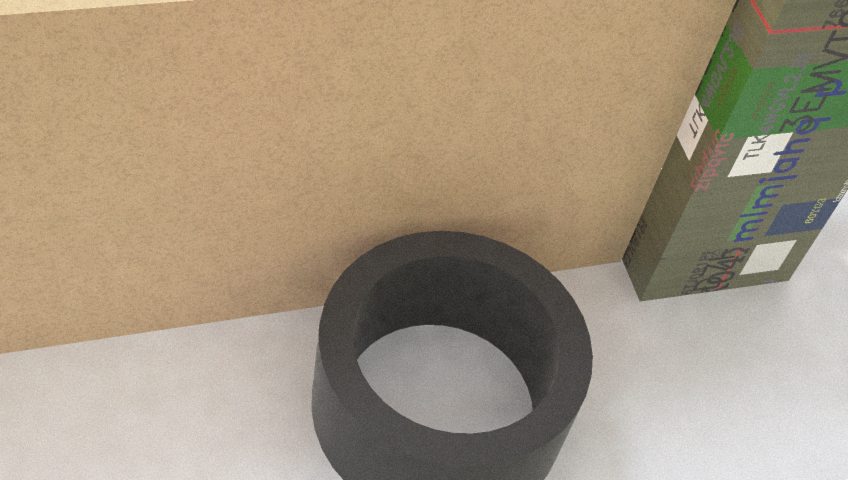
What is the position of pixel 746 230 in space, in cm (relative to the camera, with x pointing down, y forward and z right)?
(-0.4, 47.9, 13.3)

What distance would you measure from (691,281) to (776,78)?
4.87 inches

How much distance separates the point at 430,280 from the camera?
0.458m

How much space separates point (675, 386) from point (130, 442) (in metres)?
0.219

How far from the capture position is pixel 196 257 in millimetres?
434

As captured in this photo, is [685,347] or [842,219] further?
[842,219]

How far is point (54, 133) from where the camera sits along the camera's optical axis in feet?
1.196

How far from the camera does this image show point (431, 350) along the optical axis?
18.76 inches

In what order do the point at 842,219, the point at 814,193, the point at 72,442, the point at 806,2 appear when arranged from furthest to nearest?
the point at 842,219 > the point at 814,193 > the point at 72,442 > the point at 806,2

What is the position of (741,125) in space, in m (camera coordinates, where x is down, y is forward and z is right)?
(-0.041, 0.420, 0.114)

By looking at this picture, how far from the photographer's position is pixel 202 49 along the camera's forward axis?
35.3cm

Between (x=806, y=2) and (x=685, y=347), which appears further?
(x=685, y=347)

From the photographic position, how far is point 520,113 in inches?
16.42

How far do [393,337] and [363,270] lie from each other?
5.1cm

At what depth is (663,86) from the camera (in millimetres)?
426

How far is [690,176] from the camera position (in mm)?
447

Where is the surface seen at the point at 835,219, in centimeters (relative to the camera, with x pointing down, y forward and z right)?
(-1.0, 55.1, 19.5)

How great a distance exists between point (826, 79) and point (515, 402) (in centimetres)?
17.0

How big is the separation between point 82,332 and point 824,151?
295 millimetres

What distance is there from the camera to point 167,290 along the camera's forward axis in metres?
0.446

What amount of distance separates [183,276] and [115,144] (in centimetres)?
8.0

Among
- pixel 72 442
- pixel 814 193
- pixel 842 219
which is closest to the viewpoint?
pixel 72 442
